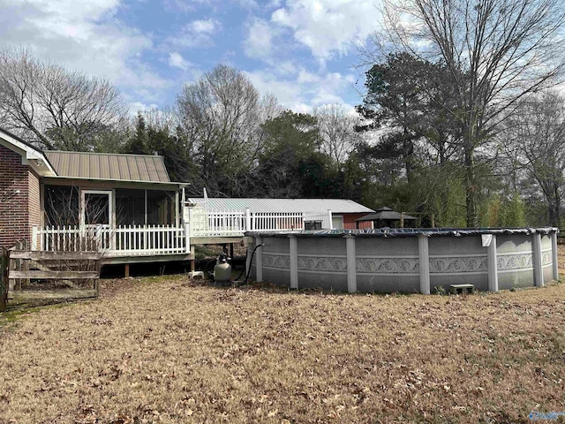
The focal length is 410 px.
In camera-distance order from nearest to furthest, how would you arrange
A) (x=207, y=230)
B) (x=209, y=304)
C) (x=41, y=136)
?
(x=209, y=304), (x=207, y=230), (x=41, y=136)

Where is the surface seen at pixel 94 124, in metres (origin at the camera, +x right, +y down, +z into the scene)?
(-14.57, -6.79, 31.47)

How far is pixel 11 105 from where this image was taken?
28734 millimetres

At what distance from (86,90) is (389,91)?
22.5m

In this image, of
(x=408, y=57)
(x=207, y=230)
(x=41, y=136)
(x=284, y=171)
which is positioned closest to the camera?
(x=207, y=230)

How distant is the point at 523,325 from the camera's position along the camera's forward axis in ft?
18.6

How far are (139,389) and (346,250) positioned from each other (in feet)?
19.0

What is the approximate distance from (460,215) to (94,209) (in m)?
19.3

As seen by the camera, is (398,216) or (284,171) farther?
(284,171)

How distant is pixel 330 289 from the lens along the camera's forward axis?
29.8ft

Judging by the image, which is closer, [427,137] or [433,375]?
[433,375]

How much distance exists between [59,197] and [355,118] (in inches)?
1305

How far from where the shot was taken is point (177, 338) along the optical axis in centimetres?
551

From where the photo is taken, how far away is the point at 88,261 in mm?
9078

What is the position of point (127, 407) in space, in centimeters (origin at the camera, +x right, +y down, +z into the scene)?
(-134, 169, 352)

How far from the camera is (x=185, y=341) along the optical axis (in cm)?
538

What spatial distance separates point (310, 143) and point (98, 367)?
35024mm

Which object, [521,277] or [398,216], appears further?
[398,216]

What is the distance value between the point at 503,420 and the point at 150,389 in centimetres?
307

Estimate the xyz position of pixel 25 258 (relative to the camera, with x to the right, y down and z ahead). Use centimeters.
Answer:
(-480, 86, 760)

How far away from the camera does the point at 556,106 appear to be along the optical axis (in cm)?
2983

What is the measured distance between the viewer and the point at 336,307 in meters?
7.10

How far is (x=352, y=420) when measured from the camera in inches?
128
